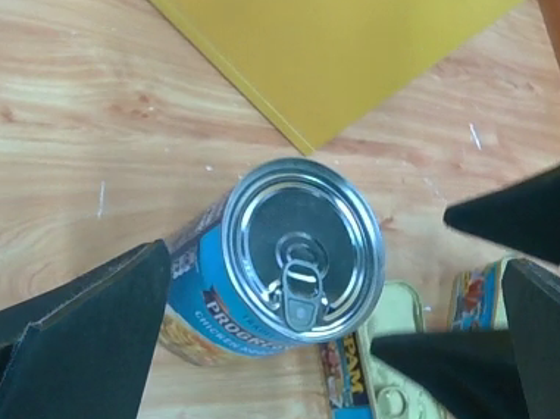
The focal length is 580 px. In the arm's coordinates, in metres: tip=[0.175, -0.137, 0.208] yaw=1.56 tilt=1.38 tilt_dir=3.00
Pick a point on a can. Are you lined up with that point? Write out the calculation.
Can: at (278, 271)
Going straight down, the gripper lands at: (119, 370)
Error right in the image ~ 0.033 m
Error up in the image ~ 0.032 m
Image right, in the arm's axes = (cos(yaw), sin(yaw)) = (cos(1.56), sin(1.56)) = (0.011, 1.000)
Image up, in the arm's axes = (-sin(yaw), cos(yaw)) = (-1.000, 0.011)
Move = error right * image right + error up * image up = 0.033 * (0.011, 1.000) + 0.032 * (-1.000, 0.011) = (-0.032, 0.033) m
Target = tip + move = (0.175, -0.137) + (-0.032, 0.033) = (0.143, -0.104) m
Distance to move = sqrt((-0.032)**2 + 0.033**2) = 0.046 m
Lined up (within 0.02 m)? 0.046 >= 0.02, so no
